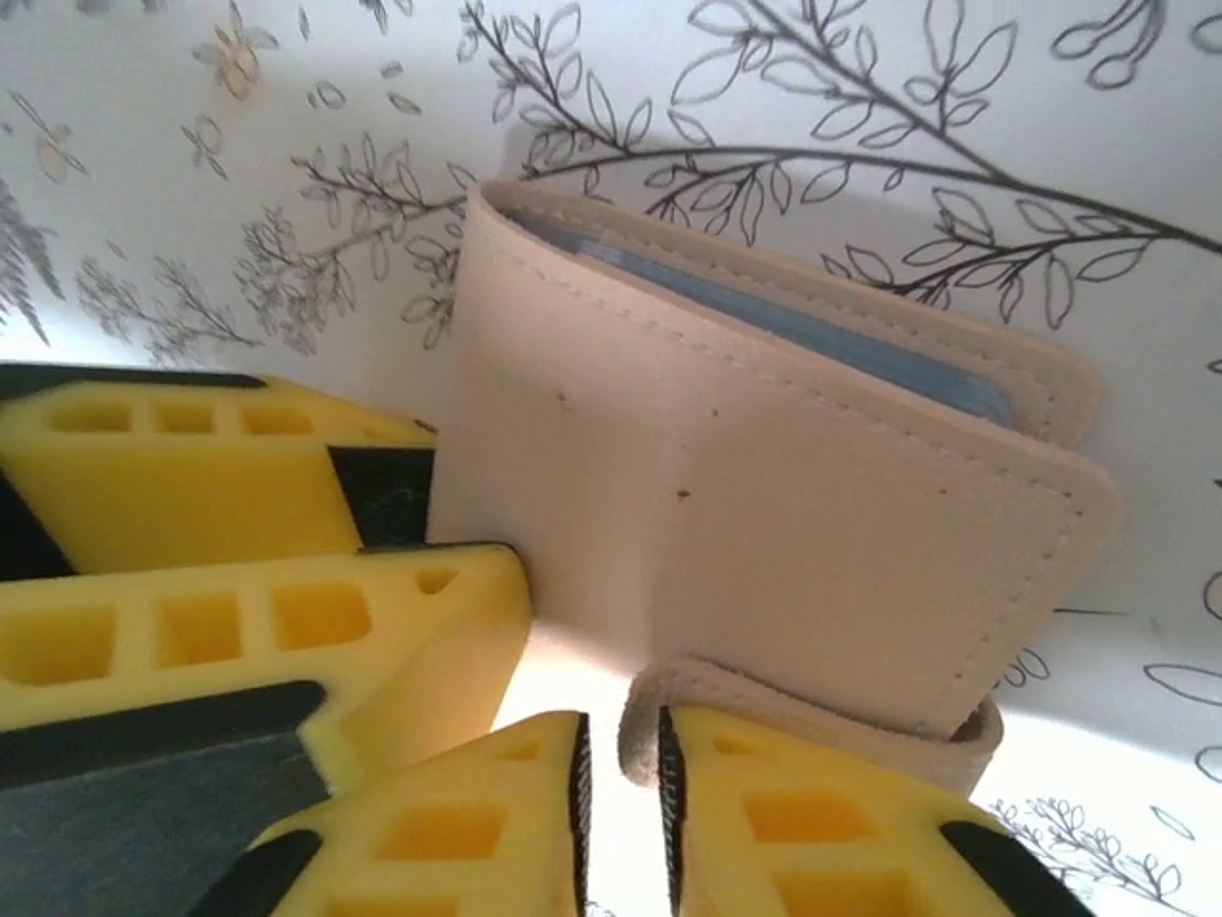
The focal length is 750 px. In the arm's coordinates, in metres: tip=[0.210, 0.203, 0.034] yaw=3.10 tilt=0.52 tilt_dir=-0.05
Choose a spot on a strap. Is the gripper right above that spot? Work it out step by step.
Strap: pixel (821, 713)
Spot straight below the gripper: (640, 722)
Offset right in the picture ≈ 0.022 m
Offset up in the picture ≈ 0.008 m
Picture right, in the arm's axes = (cos(yaw), sin(yaw)) = (cos(3.10), sin(3.10)) = (-0.999, 0.042)
Picture up, in the arm's axes = (-sin(yaw), cos(yaw)) = (-0.042, -0.999)
Move = offset right * picture right + offset up * picture up = 0.022 * (-0.999, 0.042) + 0.008 * (-0.042, -0.999) = (-0.022, -0.007) m
Goal = tip + move = (0.210, 0.203) + (-0.022, -0.007) = (0.188, 0.196) m
Distance to move = sqrt((-0.022)^2 + (-0.007)^2) = 0.023 m
Lined up (within 0.02 m)? 0.023 >= 0.02, so no
